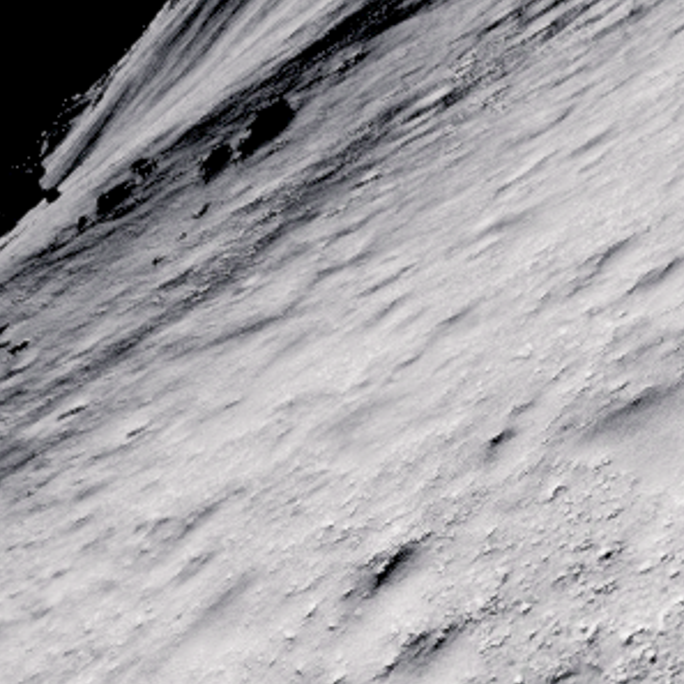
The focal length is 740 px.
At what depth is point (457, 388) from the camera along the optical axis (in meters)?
7.85

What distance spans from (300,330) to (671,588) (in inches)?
378

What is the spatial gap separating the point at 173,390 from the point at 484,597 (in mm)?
10433

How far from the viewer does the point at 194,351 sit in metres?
15.9

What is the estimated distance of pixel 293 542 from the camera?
7506 mm

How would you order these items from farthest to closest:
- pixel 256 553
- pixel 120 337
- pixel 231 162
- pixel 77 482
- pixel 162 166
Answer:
pixel 162 166 → pixel 231 162 → pixel 120 337 → pixel 77 482 → pixel 256 553

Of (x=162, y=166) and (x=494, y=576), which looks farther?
(x=162, y=166)

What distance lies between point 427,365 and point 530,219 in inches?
124

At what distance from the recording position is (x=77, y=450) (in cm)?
1500

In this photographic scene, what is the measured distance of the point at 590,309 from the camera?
23.8ft

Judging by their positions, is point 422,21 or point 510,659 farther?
point 422,21

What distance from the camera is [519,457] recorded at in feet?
20.0

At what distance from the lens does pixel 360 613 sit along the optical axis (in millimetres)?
5878

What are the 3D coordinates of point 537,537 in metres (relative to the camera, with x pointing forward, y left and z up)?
(5.18, -1.44, -1.42)

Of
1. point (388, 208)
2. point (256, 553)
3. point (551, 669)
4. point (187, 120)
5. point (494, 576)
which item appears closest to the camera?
point (551, 669)

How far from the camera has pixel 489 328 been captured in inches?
335

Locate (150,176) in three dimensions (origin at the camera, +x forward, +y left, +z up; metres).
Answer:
(34.70, 8.19, 7.37)

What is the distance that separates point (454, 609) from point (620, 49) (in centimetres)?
1352

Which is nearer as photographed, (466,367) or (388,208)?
(466,367)

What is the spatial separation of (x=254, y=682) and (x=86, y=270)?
24218 millimetres

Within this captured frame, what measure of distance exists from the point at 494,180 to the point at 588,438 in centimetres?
848

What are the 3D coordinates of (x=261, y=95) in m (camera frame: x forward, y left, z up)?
(34.75, 3.41, 11.24)

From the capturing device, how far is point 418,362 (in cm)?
906
